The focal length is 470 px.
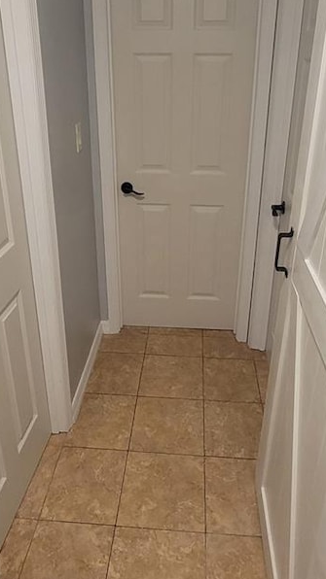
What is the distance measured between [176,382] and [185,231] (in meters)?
0.79

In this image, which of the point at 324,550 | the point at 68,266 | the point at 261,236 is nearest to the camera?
the point at 324,550

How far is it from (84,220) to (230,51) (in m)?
1.04

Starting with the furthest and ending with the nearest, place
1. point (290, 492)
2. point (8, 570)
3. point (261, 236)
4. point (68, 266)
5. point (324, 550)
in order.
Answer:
1. point (261, 236)
2. point (68, 266)
3. point (8, 570)
4. point (290, 492)
5. point (324, 550)

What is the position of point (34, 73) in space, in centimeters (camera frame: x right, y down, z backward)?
(-41, -70, -142)

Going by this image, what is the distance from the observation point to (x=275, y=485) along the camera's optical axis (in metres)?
1.54

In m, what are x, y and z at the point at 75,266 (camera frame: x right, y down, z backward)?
(-0.39, -0.11, -2.10)

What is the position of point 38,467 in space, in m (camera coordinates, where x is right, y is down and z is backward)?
(-0.50, 0.70, -1.98)

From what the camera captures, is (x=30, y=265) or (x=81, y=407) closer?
(x=30, y=265)

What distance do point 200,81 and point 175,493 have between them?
1776mm

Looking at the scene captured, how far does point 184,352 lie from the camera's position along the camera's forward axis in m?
2.62

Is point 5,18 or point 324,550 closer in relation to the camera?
point 324,550

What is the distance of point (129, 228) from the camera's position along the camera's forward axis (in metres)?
2.52

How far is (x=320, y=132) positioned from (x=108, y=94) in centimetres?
129

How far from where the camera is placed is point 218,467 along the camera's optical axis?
6.52ft

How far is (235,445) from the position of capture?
2.09 m

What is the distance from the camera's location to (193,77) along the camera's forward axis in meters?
2.10

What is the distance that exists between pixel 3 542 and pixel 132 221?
4.96 ft

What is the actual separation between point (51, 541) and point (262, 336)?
142cm

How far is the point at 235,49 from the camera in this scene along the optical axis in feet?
6.63

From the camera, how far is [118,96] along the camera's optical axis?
2.17 meters

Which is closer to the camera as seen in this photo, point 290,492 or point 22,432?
point 290,492

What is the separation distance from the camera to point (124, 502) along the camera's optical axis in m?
1.84
